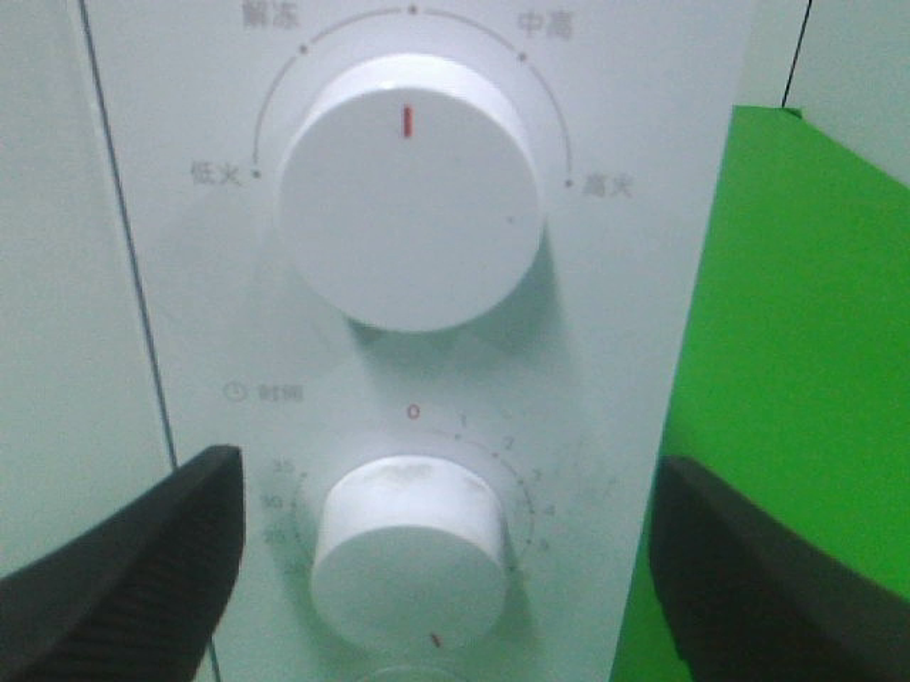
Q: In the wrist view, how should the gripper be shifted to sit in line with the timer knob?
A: 8 mm to the left and 10 mm down.
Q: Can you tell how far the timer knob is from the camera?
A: Around 124 mm.
